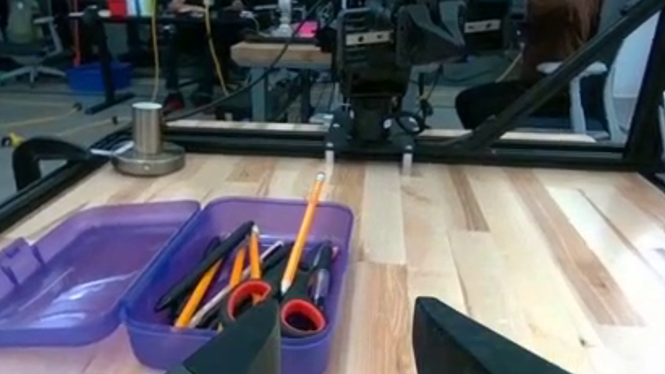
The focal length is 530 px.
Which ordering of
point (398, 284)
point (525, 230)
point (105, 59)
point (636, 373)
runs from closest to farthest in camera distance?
point (636, 373), point (398, 284), point (525, 230), point (105, 59)

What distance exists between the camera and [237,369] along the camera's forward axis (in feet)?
0.231

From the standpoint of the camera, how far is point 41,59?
177.69 inches

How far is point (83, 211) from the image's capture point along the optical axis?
517 mm

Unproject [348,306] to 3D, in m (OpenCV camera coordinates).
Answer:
(0.012, 0.094, 0.405)

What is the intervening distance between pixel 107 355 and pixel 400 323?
20.8 centimetres

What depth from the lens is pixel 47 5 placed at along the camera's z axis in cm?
427.9

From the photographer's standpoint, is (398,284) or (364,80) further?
(364,80)

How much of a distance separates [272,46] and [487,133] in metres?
1.502

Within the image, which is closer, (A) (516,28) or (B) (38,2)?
(A) (516,28)

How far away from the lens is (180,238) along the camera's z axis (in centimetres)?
43.2

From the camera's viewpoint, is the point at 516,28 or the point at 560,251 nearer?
the point at 560,251

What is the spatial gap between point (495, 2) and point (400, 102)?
0.645ft

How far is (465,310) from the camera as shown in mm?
406

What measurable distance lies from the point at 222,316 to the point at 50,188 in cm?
36.0

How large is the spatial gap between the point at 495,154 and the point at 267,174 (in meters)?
0.314

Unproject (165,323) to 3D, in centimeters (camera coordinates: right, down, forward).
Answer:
(-12.1, 9.9, 36.7)

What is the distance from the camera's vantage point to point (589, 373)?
34.1 cm

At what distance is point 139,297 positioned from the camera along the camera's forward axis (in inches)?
14.53

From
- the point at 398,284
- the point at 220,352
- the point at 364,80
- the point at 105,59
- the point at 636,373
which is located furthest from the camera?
the point at 105,59

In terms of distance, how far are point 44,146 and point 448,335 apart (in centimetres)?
69.1

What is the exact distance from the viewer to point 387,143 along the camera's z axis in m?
0.746

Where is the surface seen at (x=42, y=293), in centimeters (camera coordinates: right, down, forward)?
(-23.4, 8.6, 40.4)
